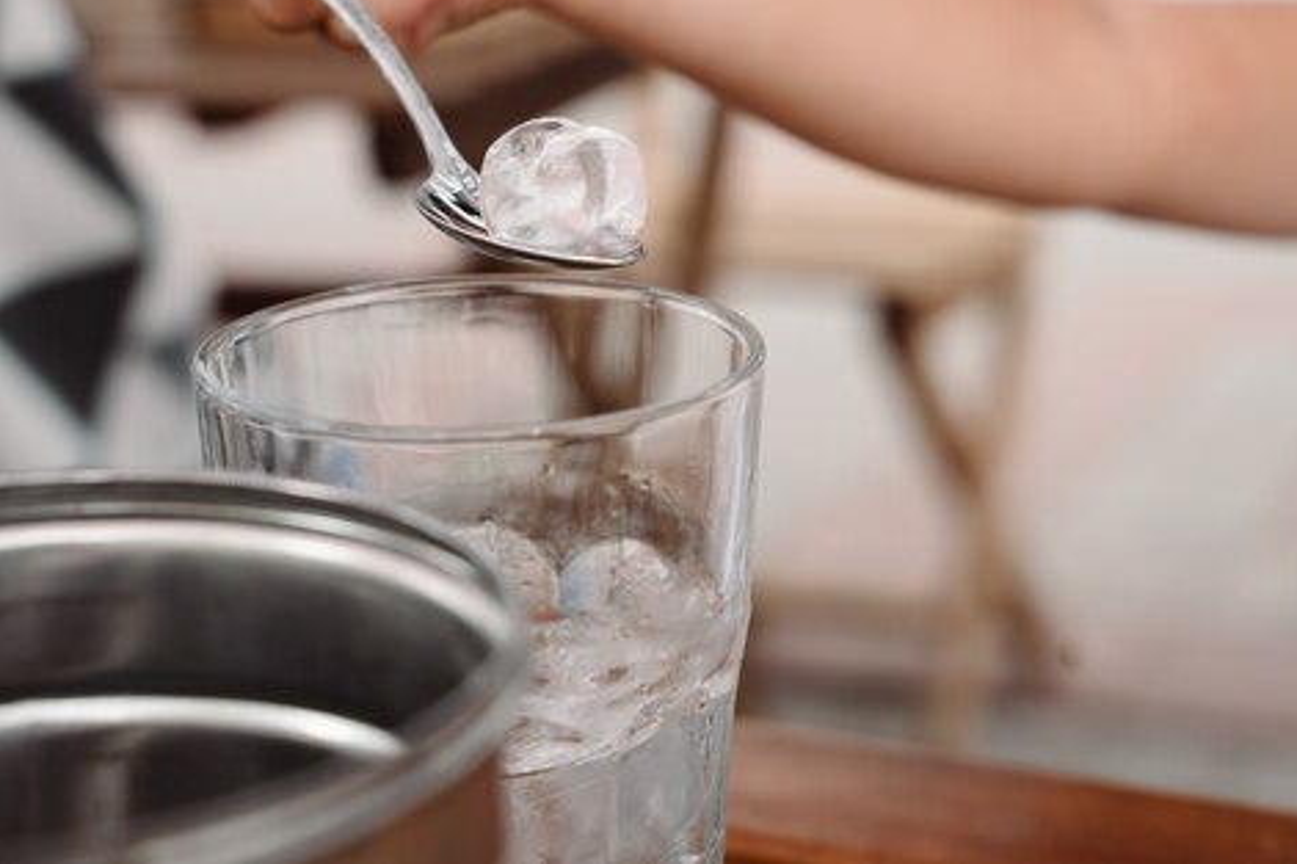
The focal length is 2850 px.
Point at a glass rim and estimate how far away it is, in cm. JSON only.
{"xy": [470, 285], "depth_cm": 41.1}
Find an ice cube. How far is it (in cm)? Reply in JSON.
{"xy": [564, 189], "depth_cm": 42.2}
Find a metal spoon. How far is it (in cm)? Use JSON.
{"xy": [437, 142], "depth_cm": 46.8}
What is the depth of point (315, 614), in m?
0.327
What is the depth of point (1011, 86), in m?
0.633
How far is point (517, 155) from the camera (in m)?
0.424
